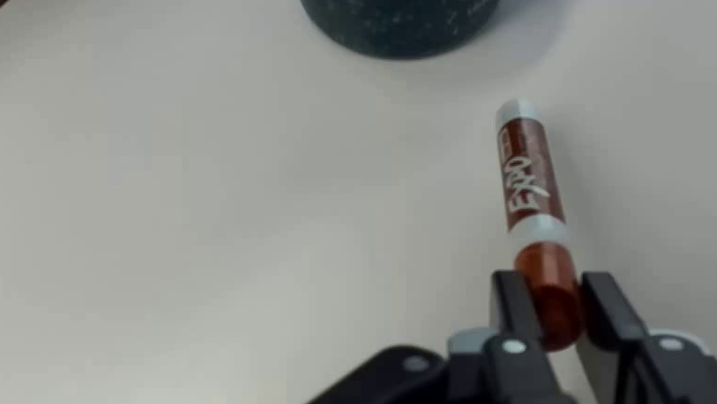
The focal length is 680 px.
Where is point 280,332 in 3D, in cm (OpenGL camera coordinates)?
(-2.8, -4.7, -24.9)

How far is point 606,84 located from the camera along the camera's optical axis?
28.6 cm

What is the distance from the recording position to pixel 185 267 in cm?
26.5

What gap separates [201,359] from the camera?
0.25m

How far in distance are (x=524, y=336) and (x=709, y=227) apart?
16.3 centimetres

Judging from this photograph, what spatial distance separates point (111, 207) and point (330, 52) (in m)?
0.11

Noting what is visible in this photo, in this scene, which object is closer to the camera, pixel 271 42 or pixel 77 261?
pixel 77 261

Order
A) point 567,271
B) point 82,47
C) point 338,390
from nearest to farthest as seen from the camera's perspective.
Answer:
point 338,390, point 567,271, point 82,47

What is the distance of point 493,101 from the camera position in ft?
0.94

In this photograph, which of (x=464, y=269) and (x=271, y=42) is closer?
(x=464, y=269)

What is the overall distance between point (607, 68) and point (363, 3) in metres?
0.11

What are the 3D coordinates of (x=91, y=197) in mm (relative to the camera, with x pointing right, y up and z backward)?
(-104, 1, -283)

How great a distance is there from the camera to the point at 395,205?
0.883ft

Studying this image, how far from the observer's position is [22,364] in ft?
0.83

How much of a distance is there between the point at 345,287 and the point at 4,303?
0.413 feet

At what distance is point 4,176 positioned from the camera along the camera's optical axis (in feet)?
0.96

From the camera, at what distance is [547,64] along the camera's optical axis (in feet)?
0.96

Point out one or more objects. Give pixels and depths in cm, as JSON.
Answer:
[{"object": "marker", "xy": [531, 172], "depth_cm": 19.8}]
